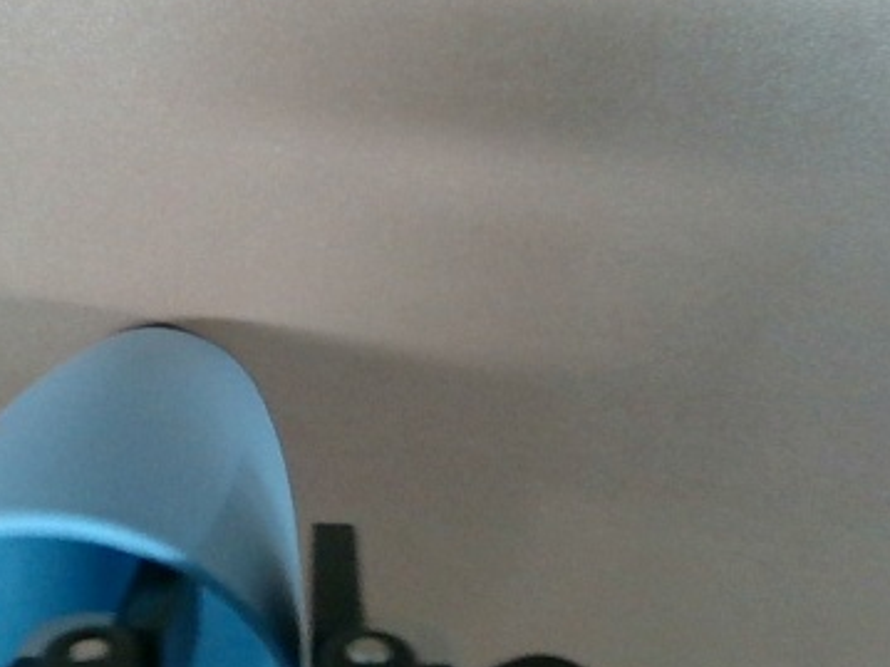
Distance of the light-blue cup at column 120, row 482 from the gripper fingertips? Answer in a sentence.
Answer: Distance from the claw tips to the light-blue cup at column 120, row 482 is estimated at 0.035m.
